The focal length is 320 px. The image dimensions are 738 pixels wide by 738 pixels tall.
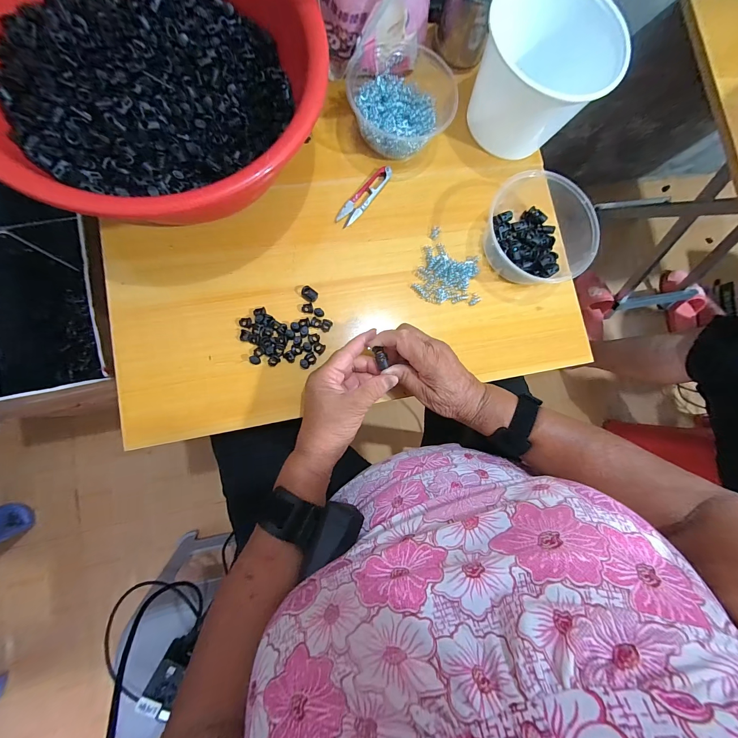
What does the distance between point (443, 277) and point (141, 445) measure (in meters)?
0.412

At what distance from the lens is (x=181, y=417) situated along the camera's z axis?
0.363 m

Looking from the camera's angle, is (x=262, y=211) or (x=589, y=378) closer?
(x=262, y=211)

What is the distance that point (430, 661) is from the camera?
0.549 ft

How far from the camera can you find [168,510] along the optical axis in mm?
803

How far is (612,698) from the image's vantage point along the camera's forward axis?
0.441 ft

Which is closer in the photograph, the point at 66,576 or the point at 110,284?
the point at 110,284

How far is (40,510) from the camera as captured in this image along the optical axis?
75.8 cm

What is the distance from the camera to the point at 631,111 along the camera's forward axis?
87.5cm

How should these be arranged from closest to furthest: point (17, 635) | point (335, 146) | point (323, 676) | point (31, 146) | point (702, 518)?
point (323, 676) → point (702, 518) → point (31, 146) → point (335, 146) → point (17, 635)

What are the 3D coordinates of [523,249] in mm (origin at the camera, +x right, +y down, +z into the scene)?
(209, -162, 427)

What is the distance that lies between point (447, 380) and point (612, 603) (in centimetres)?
19.9

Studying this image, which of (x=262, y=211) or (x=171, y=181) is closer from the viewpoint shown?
(x=171, y=181)

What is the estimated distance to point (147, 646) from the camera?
0.479 meters

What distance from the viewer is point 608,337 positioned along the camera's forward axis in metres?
1.025

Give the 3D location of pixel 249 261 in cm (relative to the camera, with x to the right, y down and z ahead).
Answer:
(-15.2, -13.7, 40.1)

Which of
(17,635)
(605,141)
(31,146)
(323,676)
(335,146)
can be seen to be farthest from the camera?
(605,141)

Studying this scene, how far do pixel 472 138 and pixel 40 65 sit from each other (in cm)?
50.1

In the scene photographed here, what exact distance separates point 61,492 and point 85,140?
2.696 feet

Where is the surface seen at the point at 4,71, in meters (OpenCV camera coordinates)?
(-0.361, -0.294, 0.312)

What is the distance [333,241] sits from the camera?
0.416m

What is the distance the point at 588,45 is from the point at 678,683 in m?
0.566

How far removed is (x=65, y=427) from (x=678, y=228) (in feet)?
5.439
